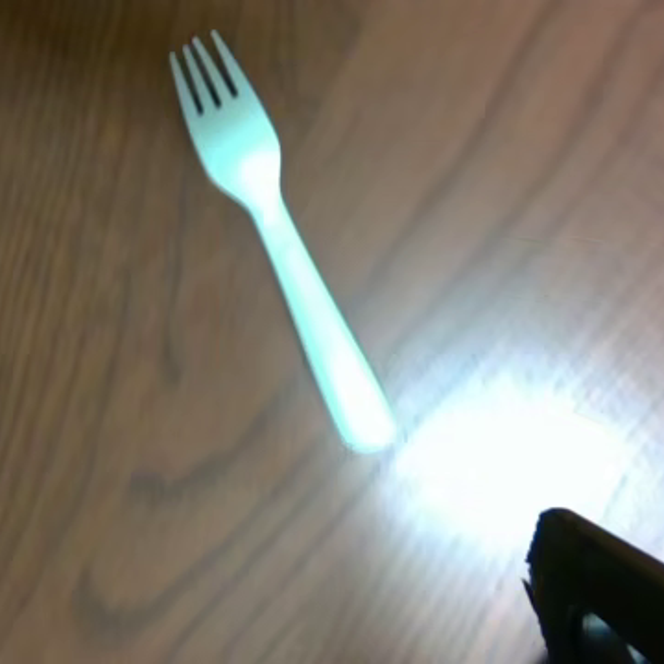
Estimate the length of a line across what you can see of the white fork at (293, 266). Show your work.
Actual span ~ 16.0 cm
Opposite edges: (190, 44), (378, 449)
Span in pixels = sqrt((378 - 190)**2 + (449 - 44)**2) = 447 px
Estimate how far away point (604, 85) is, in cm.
18.9
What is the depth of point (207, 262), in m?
0.215
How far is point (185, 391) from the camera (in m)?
0.232
